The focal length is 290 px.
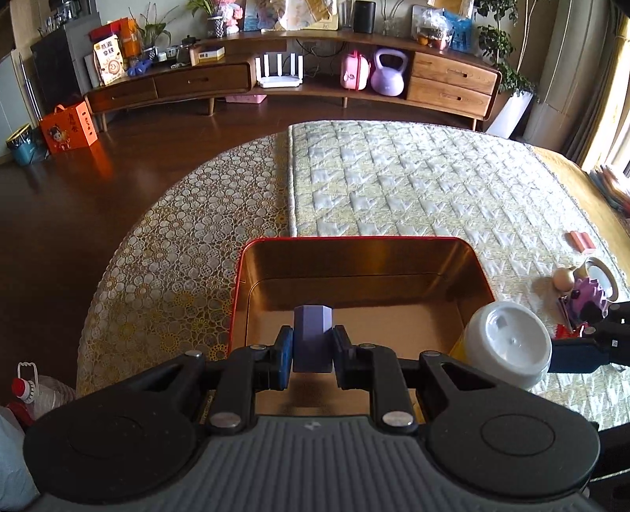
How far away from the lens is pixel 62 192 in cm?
117.3

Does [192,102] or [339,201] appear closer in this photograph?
[339,201]

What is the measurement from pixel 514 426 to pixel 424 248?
188 millimetres

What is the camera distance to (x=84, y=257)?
0.922 m

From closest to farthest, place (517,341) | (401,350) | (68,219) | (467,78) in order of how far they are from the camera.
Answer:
1. (517,341)
2. (401,350)
3. (68,219)
4. (467,78)

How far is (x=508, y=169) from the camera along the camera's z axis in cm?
41.0

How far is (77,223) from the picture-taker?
1030mm

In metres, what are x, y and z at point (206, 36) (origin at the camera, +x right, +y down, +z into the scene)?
(-0.600, -1.293, 1.238)

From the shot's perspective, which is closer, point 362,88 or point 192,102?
point 362,88

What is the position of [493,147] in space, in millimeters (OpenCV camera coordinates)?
(345, -219, 453)

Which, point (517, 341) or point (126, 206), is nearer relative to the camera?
point (517, 341)

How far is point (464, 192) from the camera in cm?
35.7

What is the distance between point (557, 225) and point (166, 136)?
1737 mm

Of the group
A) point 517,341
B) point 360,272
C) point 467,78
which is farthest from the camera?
point 467,78

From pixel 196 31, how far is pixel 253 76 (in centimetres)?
55.3

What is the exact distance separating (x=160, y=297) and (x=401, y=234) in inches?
10.00

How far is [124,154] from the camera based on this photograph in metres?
1.330

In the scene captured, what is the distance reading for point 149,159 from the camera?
128.3 cm

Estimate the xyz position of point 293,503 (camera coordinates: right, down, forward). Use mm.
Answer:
(-3, 41, 37)

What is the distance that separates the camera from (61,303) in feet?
2.605

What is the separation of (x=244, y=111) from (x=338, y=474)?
182.4 centimetres

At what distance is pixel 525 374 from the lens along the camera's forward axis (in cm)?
8.3

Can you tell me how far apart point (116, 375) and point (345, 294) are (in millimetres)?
217
